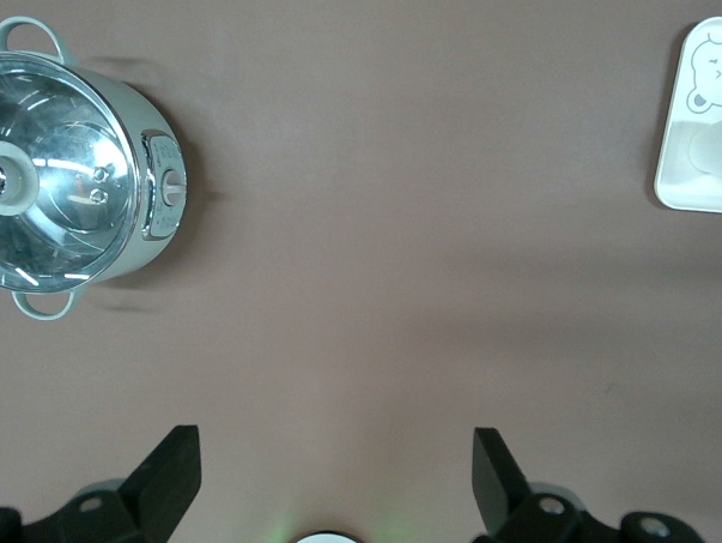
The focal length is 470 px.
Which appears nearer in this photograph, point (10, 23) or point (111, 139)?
point (10, 23)

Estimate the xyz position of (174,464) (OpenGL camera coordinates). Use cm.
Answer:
(-5.3, -5.5, -13.2)

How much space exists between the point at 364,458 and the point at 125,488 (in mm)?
593

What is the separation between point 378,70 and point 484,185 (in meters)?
0.19

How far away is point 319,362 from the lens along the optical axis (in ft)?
2.10

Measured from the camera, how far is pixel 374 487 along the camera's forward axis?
0.67 m

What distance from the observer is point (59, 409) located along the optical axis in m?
0.67

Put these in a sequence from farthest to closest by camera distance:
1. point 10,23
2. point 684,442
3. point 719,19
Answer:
1. point 684,442
2. point 719,19
3. point 10,23

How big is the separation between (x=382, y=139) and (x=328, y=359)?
0.30m

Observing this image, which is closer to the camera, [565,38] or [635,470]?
[565,38]

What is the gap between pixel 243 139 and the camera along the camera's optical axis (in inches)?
23.23

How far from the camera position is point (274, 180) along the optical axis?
23.55 inches

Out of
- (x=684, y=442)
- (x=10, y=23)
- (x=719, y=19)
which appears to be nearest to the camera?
(x=10, y=23)

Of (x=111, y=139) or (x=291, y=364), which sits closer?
(x=111, y=139)

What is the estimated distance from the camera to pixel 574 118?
57.0 cm

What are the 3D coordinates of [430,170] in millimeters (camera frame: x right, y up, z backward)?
(88, 127, -588)

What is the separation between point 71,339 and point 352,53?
0.54 m

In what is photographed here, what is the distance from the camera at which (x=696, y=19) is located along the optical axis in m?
0.55

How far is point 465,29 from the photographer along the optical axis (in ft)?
1.82

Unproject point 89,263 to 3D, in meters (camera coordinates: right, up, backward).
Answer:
(-0.317, 0.010, -0.541)

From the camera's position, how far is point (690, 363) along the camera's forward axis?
62.2cm

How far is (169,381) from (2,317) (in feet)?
0.81

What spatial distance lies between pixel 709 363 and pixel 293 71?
67.2 cm
